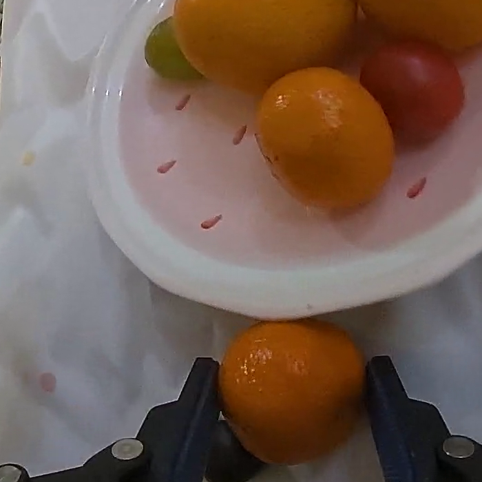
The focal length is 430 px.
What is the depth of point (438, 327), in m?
0.12
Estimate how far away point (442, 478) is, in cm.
7.1
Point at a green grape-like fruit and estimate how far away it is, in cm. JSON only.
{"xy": [168, 54], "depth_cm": 15.4}
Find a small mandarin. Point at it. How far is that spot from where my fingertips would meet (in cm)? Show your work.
Where the fingertips would meet: pixel (296, 378), depth: about 12.9 cm
Small mandarin: pixel (290, 389), depth: about 10.2 cm
Ahead = object depth - fingertip depth = 10.2 - 12.9 = -2.7 cm
Right of the fingertips: about -0.2 cm
Down from the fingertips: about -0.5 cm
Distance = sqrt(ahead^2 + right^2 + down^2) = sqrt((-2.7)^2 + (-0.2)^2 + (-0.5)^2) = 2.8 cm
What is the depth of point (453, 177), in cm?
11.8
